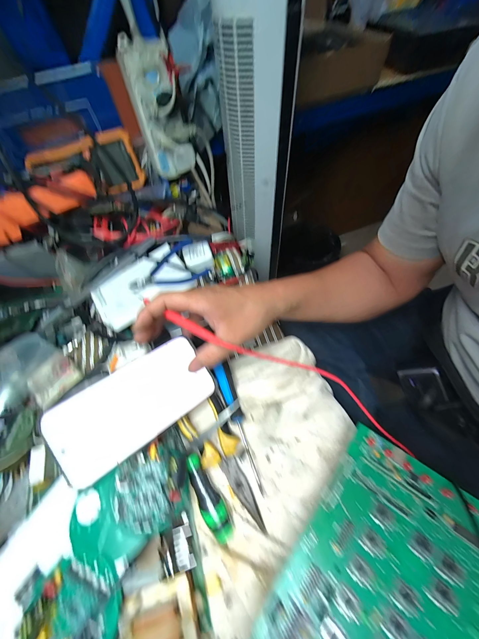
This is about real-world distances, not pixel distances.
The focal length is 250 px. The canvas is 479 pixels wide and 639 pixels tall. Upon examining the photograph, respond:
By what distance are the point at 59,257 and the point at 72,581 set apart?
1.170ft

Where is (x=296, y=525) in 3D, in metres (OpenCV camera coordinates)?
(0.058, 0.209, 0.250)

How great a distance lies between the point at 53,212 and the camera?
0.360 meters

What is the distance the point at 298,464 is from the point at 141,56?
0.585m

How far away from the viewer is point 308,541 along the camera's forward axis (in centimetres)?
20.4

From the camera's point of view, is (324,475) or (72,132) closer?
(324,475)

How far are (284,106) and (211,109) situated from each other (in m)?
0.184

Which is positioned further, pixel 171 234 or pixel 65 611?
pixel 171 234

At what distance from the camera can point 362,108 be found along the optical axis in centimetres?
69.2

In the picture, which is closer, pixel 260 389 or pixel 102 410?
pixel 102 410

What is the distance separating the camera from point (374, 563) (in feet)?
0.630

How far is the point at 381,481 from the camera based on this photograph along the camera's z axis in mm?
224

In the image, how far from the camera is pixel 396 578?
7.32 inches

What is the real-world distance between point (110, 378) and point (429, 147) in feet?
1.277

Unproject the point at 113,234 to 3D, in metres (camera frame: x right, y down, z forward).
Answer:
(-0.201, -0.135, 0.392)

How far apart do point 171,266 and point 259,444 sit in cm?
26.5

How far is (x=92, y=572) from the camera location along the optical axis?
0.661 ft

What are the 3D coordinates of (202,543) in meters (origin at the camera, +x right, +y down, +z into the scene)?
(-0.037, 0.224, 0.247)

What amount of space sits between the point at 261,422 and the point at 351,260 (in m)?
0.254

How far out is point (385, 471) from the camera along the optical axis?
22.8 cm

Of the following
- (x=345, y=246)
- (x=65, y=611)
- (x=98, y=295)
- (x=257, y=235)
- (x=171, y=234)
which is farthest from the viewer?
(x=345, y=246)

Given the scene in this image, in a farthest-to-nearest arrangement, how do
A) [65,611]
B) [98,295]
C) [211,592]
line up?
[98,295], [211,592], [65,611]

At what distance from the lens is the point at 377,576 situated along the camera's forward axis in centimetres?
18.7
